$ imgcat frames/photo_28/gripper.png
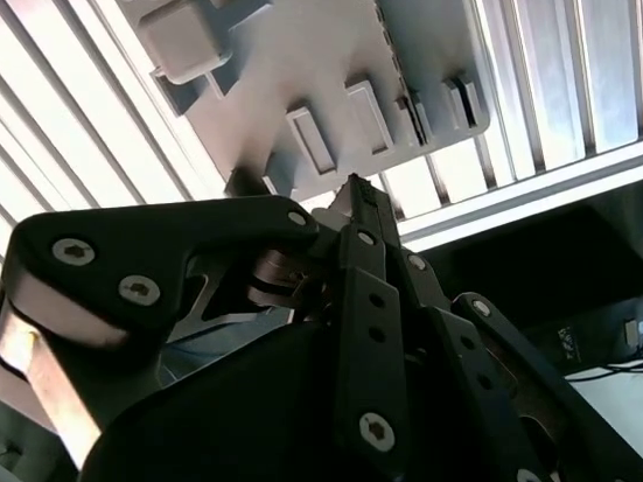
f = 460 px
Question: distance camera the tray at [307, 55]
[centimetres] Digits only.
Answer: 32.0

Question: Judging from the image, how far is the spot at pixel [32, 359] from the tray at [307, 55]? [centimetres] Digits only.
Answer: 28.5

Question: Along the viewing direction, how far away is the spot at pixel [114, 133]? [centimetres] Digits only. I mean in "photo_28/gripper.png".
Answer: 36.4

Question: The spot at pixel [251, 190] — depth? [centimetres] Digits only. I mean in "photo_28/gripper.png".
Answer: 37.9

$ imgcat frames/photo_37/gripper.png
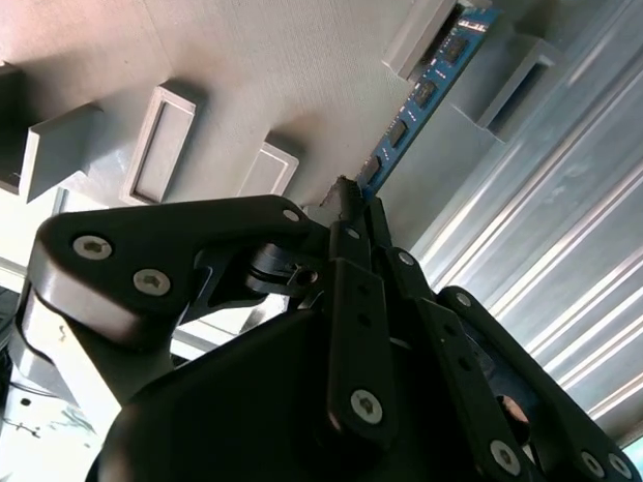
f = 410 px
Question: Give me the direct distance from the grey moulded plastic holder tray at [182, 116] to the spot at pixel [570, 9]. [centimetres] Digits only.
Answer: 15.8

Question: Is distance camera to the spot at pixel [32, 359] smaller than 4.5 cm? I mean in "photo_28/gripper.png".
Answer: no

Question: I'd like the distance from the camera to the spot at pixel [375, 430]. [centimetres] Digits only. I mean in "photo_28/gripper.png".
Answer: 6.8

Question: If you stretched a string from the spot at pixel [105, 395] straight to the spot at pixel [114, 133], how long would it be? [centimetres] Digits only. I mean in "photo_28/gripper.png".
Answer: 33.7

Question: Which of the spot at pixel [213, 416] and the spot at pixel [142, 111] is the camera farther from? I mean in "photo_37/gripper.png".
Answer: spot at pixel [142, 111]

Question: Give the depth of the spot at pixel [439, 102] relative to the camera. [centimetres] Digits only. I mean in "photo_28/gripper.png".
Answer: 33.4

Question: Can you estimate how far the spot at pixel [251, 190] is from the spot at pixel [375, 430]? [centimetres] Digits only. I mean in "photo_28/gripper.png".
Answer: 32.5

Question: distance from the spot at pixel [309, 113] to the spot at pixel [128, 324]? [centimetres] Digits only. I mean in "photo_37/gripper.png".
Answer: 12.8

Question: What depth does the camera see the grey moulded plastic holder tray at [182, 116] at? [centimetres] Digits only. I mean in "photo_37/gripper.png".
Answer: 16.8

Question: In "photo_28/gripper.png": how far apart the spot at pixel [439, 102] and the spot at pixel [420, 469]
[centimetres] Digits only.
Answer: 30.5

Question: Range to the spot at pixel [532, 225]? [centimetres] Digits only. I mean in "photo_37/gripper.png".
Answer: 20.7

